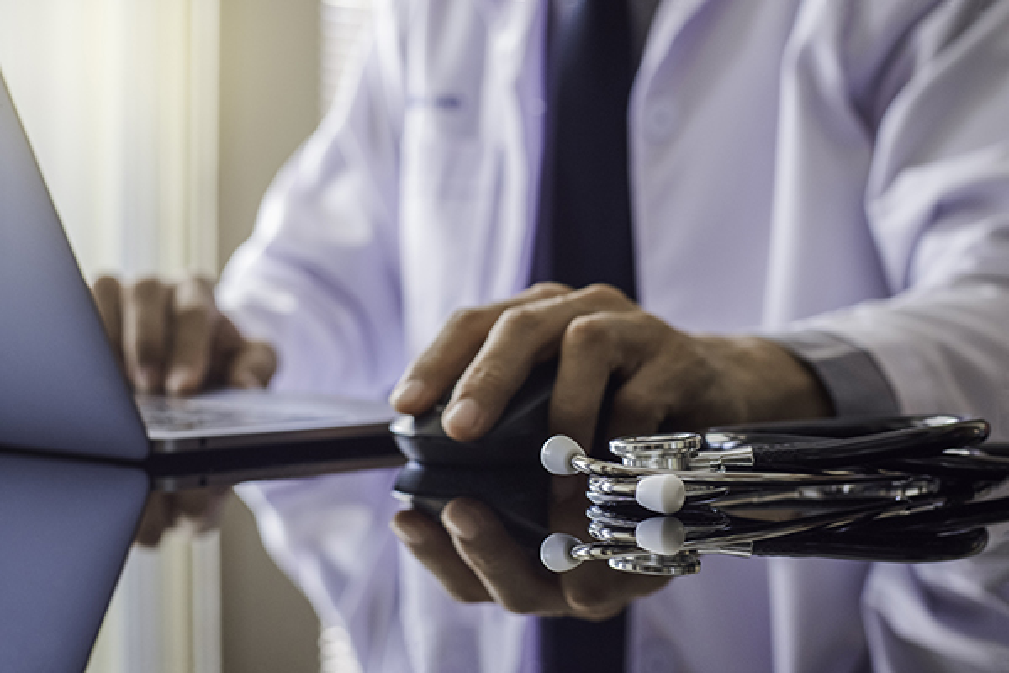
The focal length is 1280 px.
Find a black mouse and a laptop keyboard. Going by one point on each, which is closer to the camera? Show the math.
Black mouse: pixel (483, 461), depth ≈ 55.7 cm
Laptop keyboard: pixel (207, 414), depth ≈ 69.6 cm
Comparison: 55.7 < 69.6
Closer to the camera: black mouse
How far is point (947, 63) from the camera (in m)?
0.853
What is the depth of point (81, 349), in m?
0.550
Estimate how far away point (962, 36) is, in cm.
86.5
